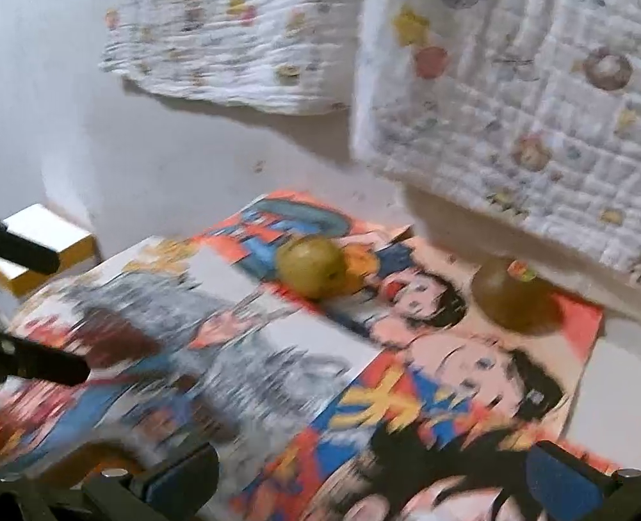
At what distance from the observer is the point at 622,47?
0.868ft

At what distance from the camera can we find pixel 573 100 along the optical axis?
30.3 cm

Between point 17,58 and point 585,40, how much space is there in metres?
1.288

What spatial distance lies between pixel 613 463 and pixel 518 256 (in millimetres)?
195

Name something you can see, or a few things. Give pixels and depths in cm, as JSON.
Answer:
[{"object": "yellow-green fruit", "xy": [313, 267], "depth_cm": 36.7}, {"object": "brown fruit", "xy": [510, 291], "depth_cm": 35.9}]

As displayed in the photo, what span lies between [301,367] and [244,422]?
0.061 m

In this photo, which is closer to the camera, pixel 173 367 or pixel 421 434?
pixel 421 434

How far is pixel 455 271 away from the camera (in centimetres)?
43.2

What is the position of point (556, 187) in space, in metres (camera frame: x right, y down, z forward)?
(0.179, -0.061, 0.335)

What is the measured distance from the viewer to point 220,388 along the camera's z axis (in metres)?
0.300

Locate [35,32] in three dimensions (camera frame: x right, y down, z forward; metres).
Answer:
(-0.673, -0.556, 0.886)

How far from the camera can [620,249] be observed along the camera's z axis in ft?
1.031

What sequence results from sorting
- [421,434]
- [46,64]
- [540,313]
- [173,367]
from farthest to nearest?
[46,64]
[540,313]
[173,367]
[421,434]

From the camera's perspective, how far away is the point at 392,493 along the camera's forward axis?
0.787ft

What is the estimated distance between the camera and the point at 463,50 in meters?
0.324

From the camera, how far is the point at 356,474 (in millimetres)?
251

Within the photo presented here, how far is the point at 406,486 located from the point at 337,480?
0.040 meters

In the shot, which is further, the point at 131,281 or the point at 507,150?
the point at 131,281
